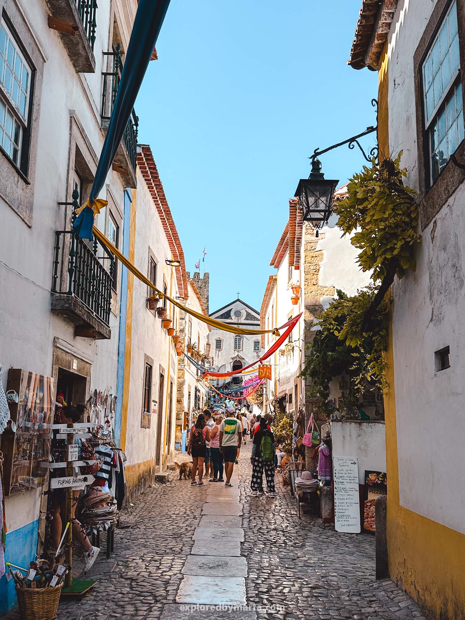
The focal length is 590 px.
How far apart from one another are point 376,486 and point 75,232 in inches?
232

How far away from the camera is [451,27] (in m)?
4.44

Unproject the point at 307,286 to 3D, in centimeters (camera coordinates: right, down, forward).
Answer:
(182, -57, 1436)

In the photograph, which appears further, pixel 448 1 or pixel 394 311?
pixel 394 311

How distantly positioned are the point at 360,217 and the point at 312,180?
6.51 feet

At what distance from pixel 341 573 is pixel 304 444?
6644 millimetres

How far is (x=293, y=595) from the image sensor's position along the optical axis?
17.5 ft

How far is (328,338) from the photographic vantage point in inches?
448

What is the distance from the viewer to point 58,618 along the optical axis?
4566mm

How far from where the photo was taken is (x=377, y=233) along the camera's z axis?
5.10 meters

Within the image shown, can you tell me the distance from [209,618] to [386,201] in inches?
146

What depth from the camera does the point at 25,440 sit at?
501cm

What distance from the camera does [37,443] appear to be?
5.32m

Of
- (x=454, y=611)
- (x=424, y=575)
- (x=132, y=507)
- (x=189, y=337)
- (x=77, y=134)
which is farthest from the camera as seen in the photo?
(x=189, y=337)

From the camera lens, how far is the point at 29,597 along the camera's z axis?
4.36 metres

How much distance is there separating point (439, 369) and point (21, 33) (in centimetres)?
450

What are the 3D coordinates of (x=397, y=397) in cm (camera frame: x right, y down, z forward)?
(165, 87, 593)

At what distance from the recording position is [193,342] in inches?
1124

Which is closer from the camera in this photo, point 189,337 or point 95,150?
point 95,150

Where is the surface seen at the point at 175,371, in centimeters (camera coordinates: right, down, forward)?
(-203, 222, 2120)

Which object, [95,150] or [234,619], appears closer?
[234,619]

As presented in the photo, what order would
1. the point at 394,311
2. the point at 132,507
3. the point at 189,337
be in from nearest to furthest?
the point at 394,311 → the point at 132,507 → the point at 189,337

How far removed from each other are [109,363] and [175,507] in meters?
2.89
